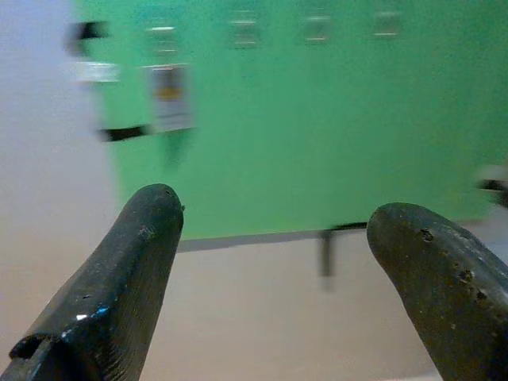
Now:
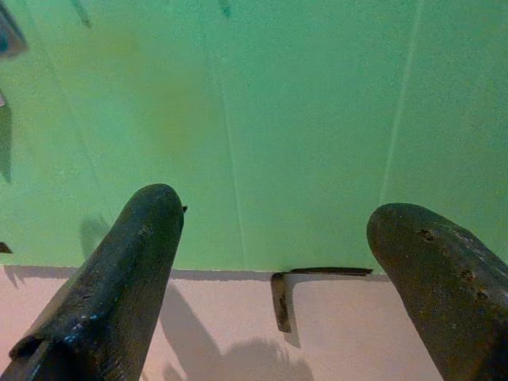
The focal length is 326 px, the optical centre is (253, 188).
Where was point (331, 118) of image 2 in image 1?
[369, 134]
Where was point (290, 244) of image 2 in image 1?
[339, 208]
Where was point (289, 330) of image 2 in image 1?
[330, 273]
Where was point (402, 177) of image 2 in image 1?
[400, 164]
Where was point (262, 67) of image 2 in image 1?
[340, 109]
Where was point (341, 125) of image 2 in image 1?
[373, 138]
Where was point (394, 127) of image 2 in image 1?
[396, 138]
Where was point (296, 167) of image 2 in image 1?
[349, 160]
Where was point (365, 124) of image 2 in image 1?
[384, 137]
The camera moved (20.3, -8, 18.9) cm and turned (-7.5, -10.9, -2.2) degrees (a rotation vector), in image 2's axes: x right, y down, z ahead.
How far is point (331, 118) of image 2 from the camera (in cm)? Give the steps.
In image 1: (369, 134)
Lens distortion: small
Without the rotation = (369, 134) rotated by (7.5, 10.9, 2.2) degrees = (454, 88)
Disparity in x = 454 - 331 = 123 px
Pixels from centre = 454 - 253 = 201 px
Depth = (focal length × move right - pixels from centre × move ahead) / disparity = (326 × 20.3 - 201 × 18.9) / 123 = (6617.8 - 3798.9) / 123 = 2818.9 / 123 = 22.9 cm
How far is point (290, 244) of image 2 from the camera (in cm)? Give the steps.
In image 1: (339, 208)
Lens distortion: small
Without the rotation = (339, 208) rotated by (7.5, 10.9, 2.2) degrees = (410, 170)
Disparity in x = 410 - 290 = 120 px
Pixels from centre = 410 - 253 = 157 px
Depth = (focal length × move right - pixels from centre × move ahead) / disparity = (326 × 20.3 - 157 × 18.9) / 120 = (6617.8 - 2967.3) / 120 = 3650.5 / 120 = 30.4 cm
